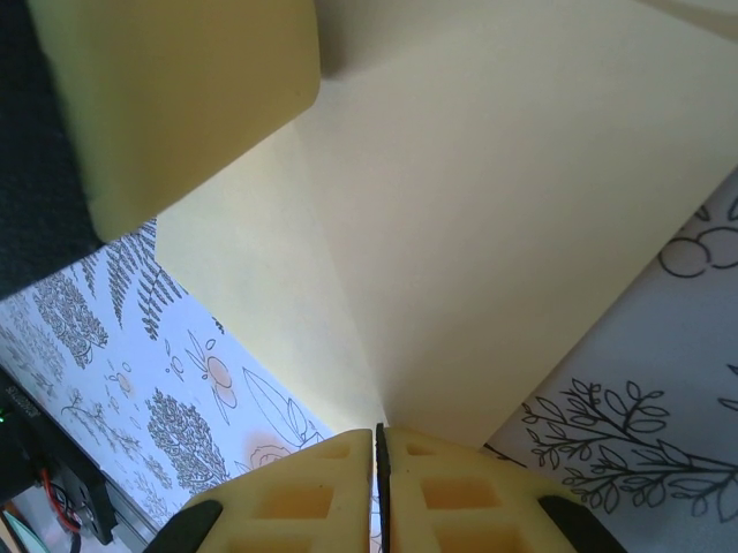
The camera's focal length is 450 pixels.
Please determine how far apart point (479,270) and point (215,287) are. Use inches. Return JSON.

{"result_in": 2.9}

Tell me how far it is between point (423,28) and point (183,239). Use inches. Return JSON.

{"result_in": 3.3}

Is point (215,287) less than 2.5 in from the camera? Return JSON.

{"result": false}

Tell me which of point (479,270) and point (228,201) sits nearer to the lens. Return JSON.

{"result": "point (479,270)"}

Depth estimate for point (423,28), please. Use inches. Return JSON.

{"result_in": 2.4}

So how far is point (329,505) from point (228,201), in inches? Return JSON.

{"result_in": 2.6}

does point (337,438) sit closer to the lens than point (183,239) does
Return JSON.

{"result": true}

